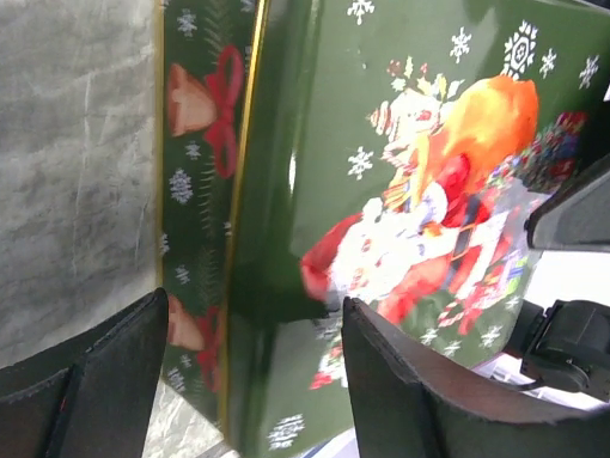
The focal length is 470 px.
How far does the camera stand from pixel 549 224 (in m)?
0.17

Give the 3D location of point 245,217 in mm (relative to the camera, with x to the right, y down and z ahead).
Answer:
(-16, -3, 127)

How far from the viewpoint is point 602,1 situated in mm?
219

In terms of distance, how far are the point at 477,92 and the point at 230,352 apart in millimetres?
116

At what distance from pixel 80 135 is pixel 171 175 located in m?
0.03

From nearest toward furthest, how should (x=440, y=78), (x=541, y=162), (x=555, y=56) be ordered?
(x=440, y=78)
(x=555, y=56)
(x=541, y=162)

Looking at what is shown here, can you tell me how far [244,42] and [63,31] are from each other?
5.0 cm

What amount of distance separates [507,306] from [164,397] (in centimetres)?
17.3

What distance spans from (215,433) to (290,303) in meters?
0.14

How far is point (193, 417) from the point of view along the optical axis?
0.22 metres

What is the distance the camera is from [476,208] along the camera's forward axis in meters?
0.19

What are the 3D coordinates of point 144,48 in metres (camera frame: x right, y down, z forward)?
(-0.049, -0.055, 0.141)

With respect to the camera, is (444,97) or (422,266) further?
(422,266)

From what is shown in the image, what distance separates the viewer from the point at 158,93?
148mm

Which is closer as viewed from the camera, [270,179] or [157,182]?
[270,179]

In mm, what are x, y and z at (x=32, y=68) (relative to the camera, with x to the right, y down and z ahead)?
(-71, -42, 119)

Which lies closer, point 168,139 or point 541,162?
point 168,139

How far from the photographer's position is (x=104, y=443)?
3.65 inches

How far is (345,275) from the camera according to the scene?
0.15m

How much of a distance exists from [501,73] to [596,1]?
0.10 metres

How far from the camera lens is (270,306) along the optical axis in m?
0.14

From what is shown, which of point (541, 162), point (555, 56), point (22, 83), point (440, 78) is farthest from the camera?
point (541, 162)

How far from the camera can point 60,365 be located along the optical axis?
3.25 inches
